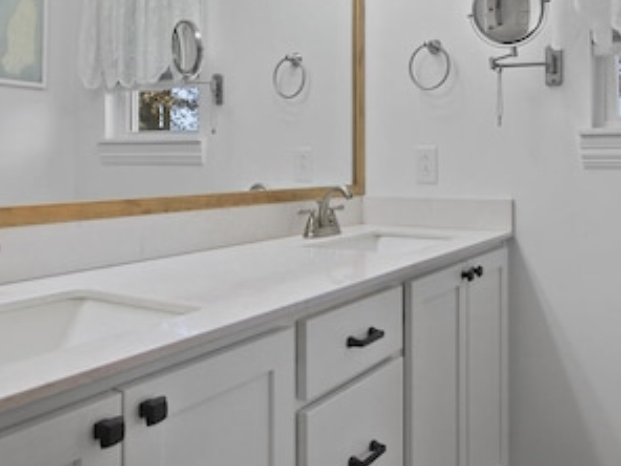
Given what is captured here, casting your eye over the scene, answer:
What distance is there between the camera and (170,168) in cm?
175

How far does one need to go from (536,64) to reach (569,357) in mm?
912

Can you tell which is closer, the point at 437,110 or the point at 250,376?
the point at 250,376

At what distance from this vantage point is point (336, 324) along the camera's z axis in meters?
1.29

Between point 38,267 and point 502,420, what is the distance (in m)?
1.41

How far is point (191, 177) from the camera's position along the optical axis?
1.82 metres

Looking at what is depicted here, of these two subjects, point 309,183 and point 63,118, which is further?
point 309,183

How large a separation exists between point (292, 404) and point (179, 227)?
28.0 inches

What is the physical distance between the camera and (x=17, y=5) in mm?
1347

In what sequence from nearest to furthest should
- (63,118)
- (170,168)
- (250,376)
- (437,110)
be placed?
1. (250,376)
2. (63,118)
3. (170,168)
4. (437,110)

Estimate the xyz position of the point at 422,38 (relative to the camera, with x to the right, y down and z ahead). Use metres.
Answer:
(0.39, -0.67, 2.20)

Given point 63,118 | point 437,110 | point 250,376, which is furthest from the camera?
point 437,110

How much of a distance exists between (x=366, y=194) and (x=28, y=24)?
1.30 meters

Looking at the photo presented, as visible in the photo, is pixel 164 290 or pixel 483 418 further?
pixel 483 418

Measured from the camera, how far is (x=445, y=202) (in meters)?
2.18

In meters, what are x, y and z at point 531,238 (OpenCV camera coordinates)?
(0.70, 0.02, 2.04)

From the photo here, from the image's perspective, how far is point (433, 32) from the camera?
85.7 inches

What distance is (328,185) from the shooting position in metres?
2.30

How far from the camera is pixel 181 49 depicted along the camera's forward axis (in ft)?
5.73

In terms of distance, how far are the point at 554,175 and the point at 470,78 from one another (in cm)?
42

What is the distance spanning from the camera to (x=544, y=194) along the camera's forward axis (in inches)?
78.8

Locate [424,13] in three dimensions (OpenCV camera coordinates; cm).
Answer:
(39, -75, 219)

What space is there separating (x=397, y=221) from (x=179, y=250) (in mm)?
842
